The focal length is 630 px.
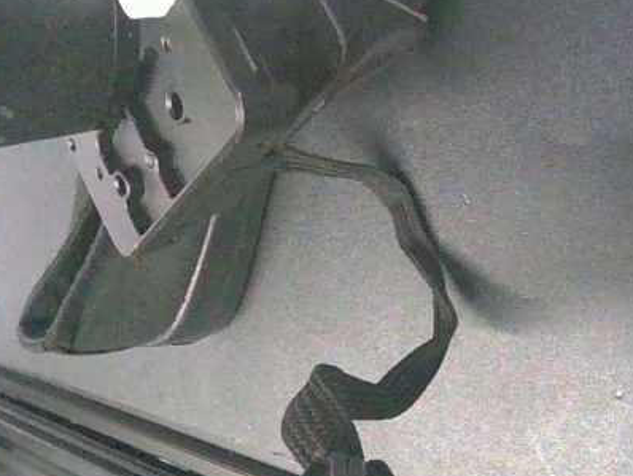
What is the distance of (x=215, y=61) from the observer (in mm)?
104

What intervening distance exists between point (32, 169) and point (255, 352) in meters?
0.19

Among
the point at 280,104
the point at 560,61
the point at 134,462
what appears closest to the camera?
the point at 280,104

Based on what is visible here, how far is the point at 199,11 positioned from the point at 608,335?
0.444 feet

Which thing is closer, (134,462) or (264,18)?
(264,18)

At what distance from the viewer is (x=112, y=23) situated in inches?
4.27

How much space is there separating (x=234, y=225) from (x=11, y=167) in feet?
0.67

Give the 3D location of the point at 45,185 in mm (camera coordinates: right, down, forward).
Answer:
(-149, -29, 347)

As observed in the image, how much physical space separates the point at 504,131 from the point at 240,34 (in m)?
0.10

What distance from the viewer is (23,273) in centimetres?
36.8

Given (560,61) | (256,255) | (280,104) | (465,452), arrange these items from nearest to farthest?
(280,104) → (560,61) → (465,452) → (256,255)

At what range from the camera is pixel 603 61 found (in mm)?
167

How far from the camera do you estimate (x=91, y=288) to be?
0.727 ft

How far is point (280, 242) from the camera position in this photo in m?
0.24

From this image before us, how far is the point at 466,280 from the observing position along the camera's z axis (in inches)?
7.67

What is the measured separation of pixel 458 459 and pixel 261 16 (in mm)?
152

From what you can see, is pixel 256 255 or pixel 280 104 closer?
pixel 280 104

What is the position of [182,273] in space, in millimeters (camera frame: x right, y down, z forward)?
(-49, 13, 230)

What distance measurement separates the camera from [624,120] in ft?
0.54

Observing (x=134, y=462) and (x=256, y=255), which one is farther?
(x=134, y=462)

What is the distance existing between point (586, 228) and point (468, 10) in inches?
2.94

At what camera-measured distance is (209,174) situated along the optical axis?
4.63 inches

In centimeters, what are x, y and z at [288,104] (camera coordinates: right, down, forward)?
(-0.5, -2.3, 11.0)
